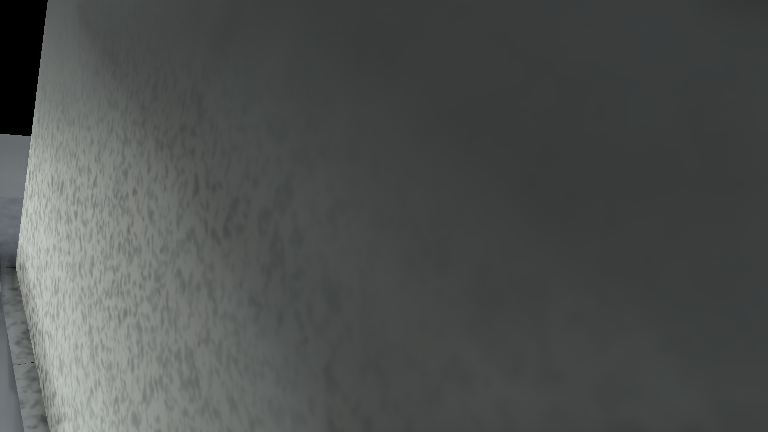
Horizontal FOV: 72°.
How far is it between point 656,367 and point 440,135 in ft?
0.92

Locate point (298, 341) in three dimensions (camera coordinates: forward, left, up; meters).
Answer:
(0.719, 0.116, -0.170)

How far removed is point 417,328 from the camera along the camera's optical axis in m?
0.55

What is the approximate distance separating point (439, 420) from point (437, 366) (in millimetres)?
53

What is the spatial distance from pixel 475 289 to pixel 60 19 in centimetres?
190.6

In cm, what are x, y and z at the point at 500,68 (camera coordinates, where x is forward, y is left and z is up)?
(47.8, -10.5, 13.3)

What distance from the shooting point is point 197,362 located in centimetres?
96.3

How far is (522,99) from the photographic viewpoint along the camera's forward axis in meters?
0.46

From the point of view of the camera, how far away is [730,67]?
13.62 inches

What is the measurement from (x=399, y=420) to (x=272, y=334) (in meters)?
0.27

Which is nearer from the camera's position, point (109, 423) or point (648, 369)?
point (648, 369)

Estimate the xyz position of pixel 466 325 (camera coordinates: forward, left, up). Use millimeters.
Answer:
(506, -79, -104)

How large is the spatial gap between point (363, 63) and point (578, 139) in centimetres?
29.1

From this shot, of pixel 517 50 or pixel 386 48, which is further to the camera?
pixel 386 48

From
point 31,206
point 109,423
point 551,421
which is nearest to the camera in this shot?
point 551,421

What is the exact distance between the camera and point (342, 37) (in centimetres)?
65.0

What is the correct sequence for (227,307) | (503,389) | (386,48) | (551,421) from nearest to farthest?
(551,421) < (503,389) < (386,48) < (227,307)

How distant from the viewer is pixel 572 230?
42.7 centimetres

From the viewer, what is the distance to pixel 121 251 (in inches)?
50.99

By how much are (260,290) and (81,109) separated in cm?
115.2

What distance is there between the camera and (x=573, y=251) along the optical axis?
0.43 meters

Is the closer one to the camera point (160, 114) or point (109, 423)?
point (160, 114)

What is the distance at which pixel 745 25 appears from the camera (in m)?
0.34
